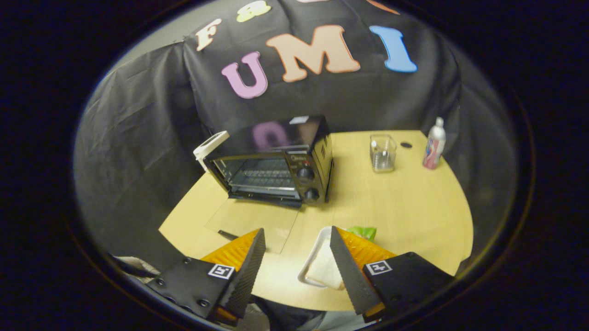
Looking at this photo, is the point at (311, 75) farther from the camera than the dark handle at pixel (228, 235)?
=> yes
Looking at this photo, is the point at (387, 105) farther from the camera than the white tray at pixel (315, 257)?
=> yes
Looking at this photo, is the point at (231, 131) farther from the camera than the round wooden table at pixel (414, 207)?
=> yes
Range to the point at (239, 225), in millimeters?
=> Depth: 404 mm.
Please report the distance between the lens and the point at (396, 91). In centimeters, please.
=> Looks like 48.2 cm.
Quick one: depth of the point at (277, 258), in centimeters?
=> Depth: 29.8 cm.
